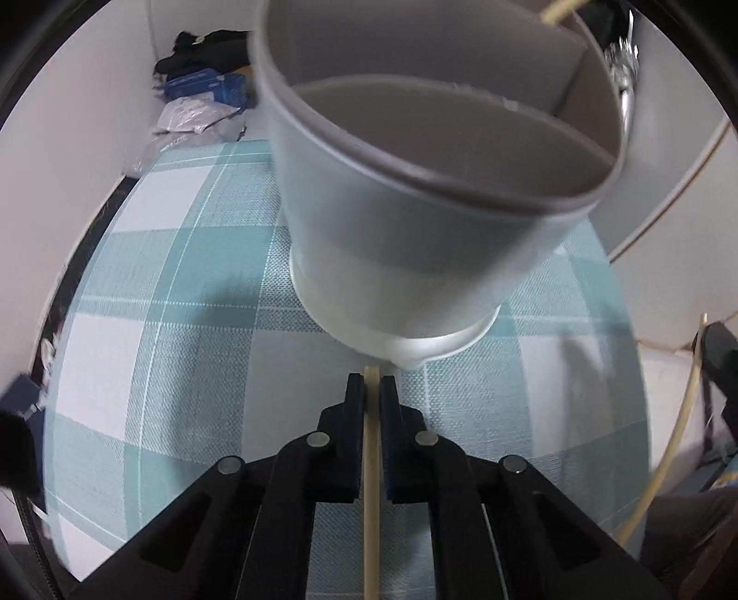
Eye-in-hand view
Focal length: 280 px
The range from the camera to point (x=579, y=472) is 0.119 m.
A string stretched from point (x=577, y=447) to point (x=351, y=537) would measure 0.140 m.
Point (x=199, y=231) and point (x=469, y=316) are 0.177 m apart.
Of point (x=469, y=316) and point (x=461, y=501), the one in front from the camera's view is point (x=461, y=501).
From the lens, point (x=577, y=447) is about 0.126 m away.
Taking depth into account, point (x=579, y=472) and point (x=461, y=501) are 0.138 m apart.
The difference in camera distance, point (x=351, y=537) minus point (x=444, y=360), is -0.043 m.
